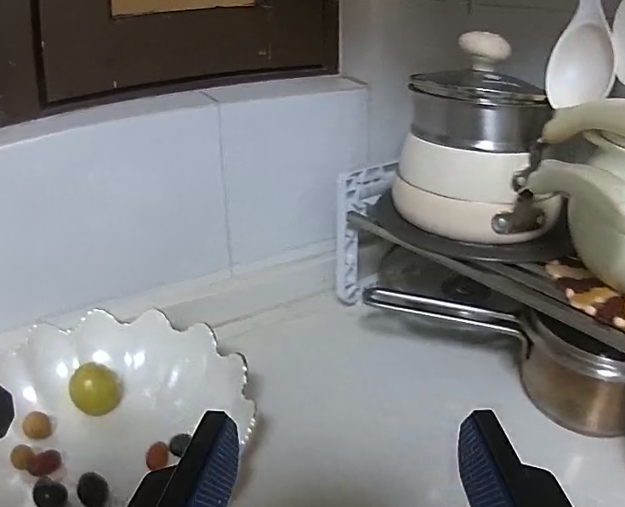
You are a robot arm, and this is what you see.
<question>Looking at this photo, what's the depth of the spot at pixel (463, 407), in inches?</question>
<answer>18 inches</answer>
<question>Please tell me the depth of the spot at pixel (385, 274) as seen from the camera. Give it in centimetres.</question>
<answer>59 centimetres</answer>
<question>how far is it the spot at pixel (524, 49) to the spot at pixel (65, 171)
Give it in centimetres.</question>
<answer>45 centimetres</answer>
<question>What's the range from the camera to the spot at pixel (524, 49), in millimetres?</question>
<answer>456 millimetres</answer>
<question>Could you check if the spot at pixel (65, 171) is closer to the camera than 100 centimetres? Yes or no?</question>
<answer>Yes</answer>
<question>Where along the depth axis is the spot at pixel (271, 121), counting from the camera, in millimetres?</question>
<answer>543 millimetres</answer>
